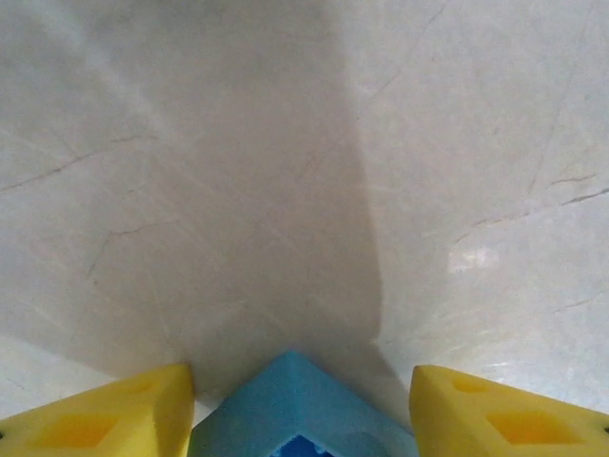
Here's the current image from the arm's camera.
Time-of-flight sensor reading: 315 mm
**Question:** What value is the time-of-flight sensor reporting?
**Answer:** 315 mm

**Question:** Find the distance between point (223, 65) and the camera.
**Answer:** 6.4 cm.

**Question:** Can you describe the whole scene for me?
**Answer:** The camera looks at a pale grey-beige, slightly shiny surface with thin crack-like lines and a large soft shadow across it. Two yellow gripper fingers poke in at the bottom corners, with a blue angular part between them. Nothing is held between the fingers.

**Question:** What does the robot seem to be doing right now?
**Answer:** No clear task is visible; the open gripper is just facing a bare surface.

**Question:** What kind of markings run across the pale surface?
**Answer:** Thin, dark, crack-like lines

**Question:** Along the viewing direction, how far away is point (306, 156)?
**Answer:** 7.2 cm.

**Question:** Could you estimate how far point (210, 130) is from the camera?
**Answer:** 6.8 cm.

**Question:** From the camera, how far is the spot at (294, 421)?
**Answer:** 7.3 cm.

